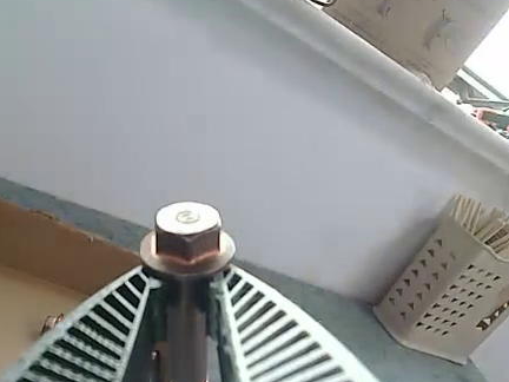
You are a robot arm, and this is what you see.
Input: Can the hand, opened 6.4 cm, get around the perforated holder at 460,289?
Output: No
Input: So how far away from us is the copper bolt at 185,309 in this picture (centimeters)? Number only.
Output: 12.3
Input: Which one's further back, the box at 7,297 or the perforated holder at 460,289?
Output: perforated holder
